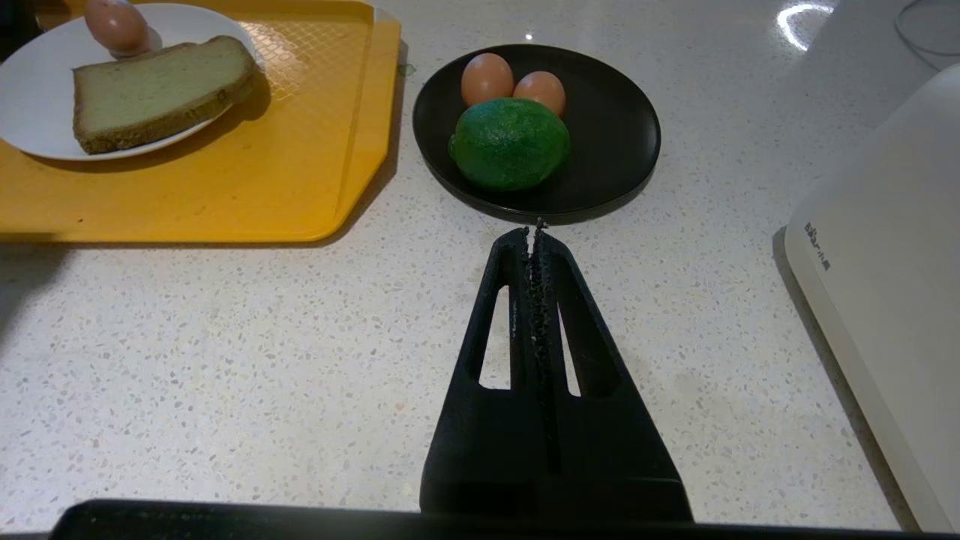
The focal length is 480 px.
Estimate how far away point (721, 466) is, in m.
0.275
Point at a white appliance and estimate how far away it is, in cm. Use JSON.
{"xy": [871, 241], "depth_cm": 26.1}
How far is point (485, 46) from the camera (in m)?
0.456
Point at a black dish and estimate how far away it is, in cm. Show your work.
Location: (604, 171)
Edge pixels: (413, 124), (660, 139)
Size in pixels = sqrt((660 - 413)^2 + (139 - 124)^2) = 247 px
Real size: about 19.8 cm
Depth = focal length * real size / size in pixels = 480 * 19.8 / 247 = 38.5 cm
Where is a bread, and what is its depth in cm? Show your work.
Location: (148, 94)
Edge pixels: (73, 114), (255, 72)
Size in pixels = sqrt((255 - 73)^2 + (114 - 72)^2) = 187 px
Real size: about 13.3 cm
Depth = focal length * real size / size in pixels = 480 * 13.3 / 187 = 34.1 cm
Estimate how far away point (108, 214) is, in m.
0.338
